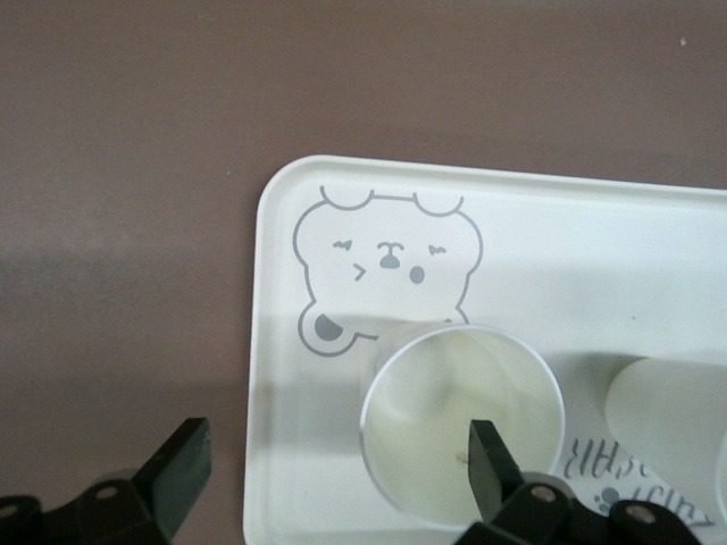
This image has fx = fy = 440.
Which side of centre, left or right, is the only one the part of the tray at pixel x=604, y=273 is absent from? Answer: Left
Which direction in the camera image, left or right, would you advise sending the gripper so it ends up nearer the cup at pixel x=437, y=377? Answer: Right
